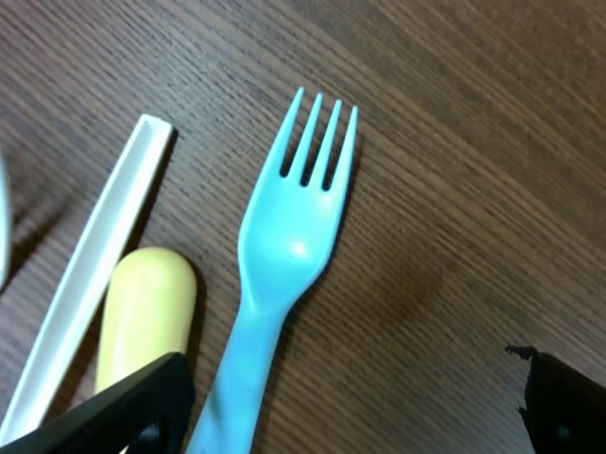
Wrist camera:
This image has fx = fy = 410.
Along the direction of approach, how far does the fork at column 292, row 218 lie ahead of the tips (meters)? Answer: 0.032 meters
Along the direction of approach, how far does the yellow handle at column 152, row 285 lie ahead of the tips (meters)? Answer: 0.019 meters
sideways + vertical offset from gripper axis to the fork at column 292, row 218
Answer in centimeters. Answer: 1.8 centimeters to the left / 2.5 centimeters up
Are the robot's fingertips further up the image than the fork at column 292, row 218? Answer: Nope
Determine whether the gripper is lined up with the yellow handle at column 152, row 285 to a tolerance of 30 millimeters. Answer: Nope
